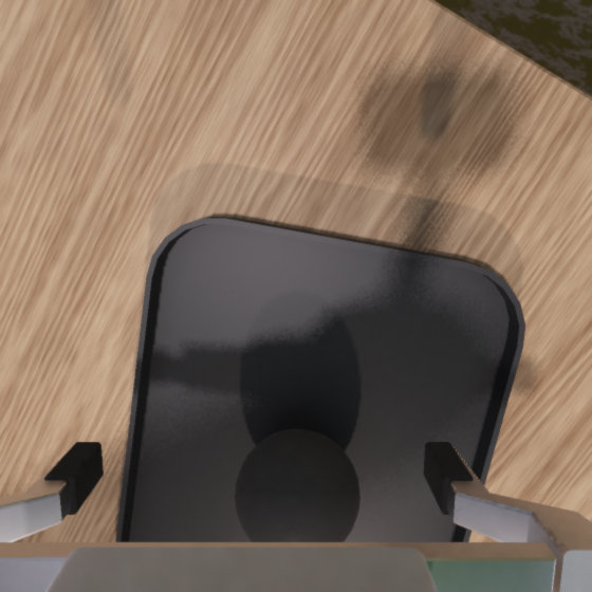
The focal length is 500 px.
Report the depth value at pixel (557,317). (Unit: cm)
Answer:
23.6 centimeters.
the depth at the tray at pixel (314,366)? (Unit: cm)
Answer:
24.6 centimeters.
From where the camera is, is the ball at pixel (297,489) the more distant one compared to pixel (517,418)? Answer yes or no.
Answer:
No.
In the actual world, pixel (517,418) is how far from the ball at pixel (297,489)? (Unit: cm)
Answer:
11.8 centimeters.
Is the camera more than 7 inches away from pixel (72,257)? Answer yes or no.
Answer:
Yes.
